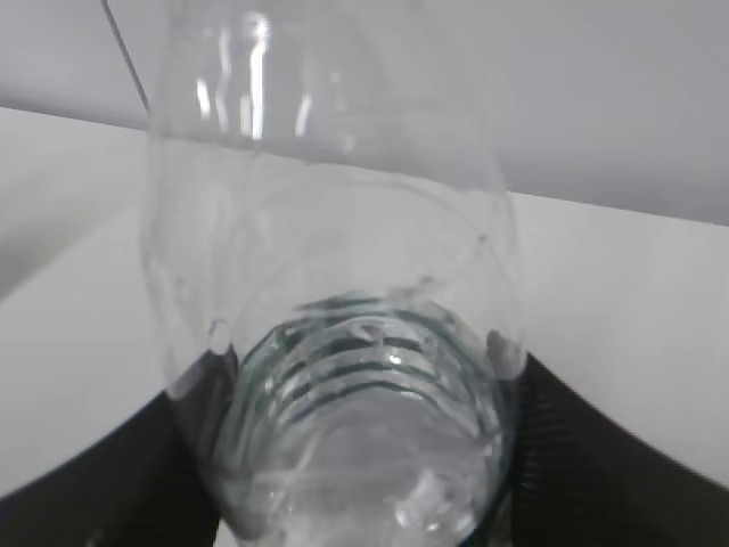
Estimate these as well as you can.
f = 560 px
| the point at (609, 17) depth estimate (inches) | 9.4 |
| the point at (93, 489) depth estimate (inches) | 2.8 |
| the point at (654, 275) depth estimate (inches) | 9.3 |
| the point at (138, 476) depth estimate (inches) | 2.9 |
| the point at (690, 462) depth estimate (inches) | 6.9 |
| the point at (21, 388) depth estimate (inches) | 10.0 |
